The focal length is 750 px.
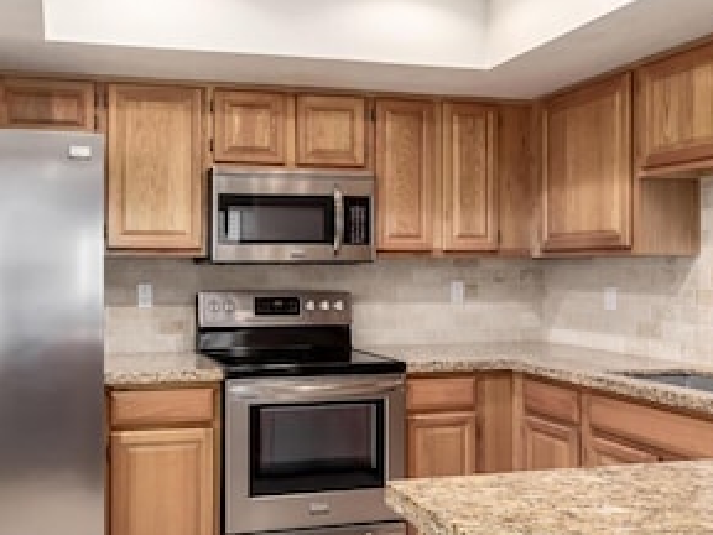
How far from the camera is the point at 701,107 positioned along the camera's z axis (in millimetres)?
2955

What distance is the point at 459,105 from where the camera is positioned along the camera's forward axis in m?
3.74

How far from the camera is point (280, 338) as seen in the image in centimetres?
357

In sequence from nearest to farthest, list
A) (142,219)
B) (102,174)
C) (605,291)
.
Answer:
1. (102,174)
2. (142,219)
3. (605,291)

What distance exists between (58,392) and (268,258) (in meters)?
1.10

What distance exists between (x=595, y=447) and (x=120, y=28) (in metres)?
2.34

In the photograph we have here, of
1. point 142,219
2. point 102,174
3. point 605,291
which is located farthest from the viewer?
point 605,291

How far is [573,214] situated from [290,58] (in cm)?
150

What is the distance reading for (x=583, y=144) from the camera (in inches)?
140

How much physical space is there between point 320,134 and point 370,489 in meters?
1.56

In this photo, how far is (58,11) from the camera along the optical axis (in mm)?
2598

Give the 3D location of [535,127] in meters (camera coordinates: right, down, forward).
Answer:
(0.84, -0.68, 3.85)

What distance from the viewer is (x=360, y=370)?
3.09 meters

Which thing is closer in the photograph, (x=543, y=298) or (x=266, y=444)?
(x=266, y=444)

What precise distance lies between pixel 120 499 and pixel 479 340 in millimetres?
2093

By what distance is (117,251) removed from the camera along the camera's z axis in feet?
10.1

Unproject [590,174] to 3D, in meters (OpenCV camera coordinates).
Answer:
(0.99, -0.40, 3.50)

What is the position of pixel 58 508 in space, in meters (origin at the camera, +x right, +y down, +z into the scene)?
(-1.07, 0.86, 2.52)

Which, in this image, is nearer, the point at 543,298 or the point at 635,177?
the point at 635,177

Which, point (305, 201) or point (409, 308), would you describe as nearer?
point (305, 201)

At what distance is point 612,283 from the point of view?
3.81 m

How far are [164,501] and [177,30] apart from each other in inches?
71.1

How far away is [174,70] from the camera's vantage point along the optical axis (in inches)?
119
